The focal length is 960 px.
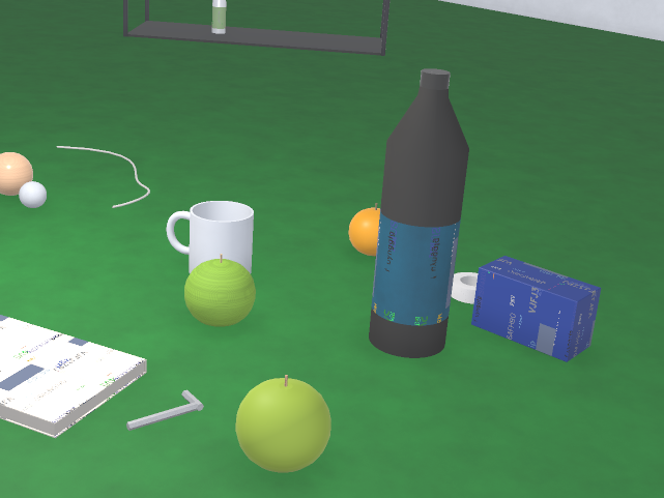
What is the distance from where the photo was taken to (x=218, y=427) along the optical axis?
904 millimetres

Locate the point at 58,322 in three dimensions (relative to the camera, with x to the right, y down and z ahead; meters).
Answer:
(-0.310, 0.083, 1.080)

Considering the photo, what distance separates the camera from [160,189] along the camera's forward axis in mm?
1539

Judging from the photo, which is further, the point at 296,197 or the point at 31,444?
the point at 296,197

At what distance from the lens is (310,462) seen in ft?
2.714

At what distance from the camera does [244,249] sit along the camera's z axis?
1.213 m

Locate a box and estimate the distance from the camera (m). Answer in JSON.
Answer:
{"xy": [536, 308], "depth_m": 1.086}

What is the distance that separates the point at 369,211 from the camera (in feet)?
4.318

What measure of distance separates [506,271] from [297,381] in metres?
0.370

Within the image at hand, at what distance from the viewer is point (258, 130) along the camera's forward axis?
1.927 meters

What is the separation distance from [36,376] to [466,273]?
569mm

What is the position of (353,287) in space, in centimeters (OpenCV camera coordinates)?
(2.8, 4.9, 123.1)

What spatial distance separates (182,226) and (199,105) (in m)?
0.765

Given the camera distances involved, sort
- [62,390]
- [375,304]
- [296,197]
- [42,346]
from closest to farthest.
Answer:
[62,390] → [42,346] → [375,304] → [296,197]

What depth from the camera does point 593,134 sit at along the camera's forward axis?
2099mm

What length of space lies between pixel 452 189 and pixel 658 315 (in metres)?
0.389

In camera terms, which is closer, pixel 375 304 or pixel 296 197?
pixel 375 304

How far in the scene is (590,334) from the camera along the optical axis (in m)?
1.110

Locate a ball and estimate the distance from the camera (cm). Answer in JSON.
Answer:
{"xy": [9, 173], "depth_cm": 142.5}
